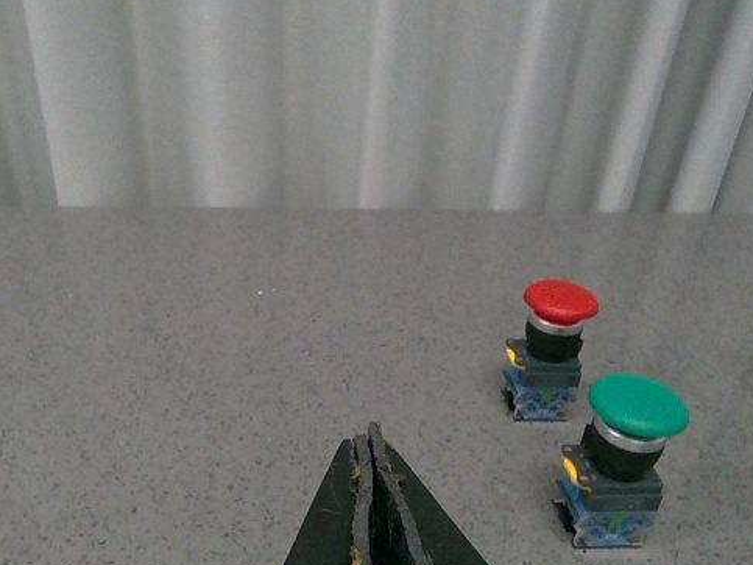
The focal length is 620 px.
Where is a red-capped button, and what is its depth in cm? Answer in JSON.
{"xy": [558, 302], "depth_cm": 32.8}
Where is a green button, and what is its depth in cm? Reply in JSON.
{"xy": [635, 405], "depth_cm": 25.5}
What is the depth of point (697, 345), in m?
0.435
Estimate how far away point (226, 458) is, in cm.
33.4
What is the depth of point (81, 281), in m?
0.515
